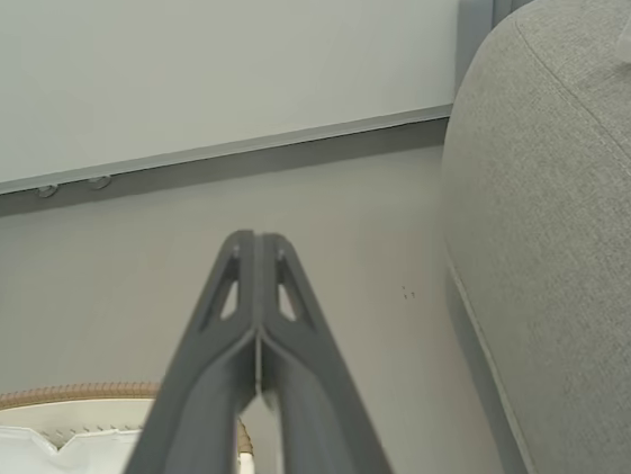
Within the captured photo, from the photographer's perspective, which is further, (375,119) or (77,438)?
(375,119)

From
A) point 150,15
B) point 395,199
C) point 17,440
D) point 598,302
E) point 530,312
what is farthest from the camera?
point 395,199

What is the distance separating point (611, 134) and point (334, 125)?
497mm

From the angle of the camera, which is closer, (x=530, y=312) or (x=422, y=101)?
(x=530, y=312)

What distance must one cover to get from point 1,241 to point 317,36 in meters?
0.571

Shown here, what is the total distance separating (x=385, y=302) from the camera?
2.153ft

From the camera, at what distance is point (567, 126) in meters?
0.333

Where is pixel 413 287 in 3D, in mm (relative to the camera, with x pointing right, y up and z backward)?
(111, -58, -666)

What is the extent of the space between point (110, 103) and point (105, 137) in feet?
0.195

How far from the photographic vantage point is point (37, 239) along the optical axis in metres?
0.800

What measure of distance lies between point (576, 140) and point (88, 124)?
0.617m

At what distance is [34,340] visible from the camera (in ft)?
2.183

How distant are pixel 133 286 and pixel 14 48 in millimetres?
342

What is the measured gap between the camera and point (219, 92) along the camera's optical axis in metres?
0.719

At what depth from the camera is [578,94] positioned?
336 mm

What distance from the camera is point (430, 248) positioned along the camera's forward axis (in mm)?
705

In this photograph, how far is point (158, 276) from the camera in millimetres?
720

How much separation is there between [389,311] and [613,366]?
374mm

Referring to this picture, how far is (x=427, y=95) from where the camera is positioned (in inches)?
30.06

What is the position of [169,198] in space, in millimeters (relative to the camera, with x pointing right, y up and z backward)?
(-225, 58, -827)

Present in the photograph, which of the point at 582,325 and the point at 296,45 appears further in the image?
the point at 296,45

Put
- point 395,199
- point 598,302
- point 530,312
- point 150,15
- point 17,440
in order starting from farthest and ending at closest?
point 395,199 > point 150,15 > point 17,440 > point 530,312 > point 598,302

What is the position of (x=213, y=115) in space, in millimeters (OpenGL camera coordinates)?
(-141, 168, -743)
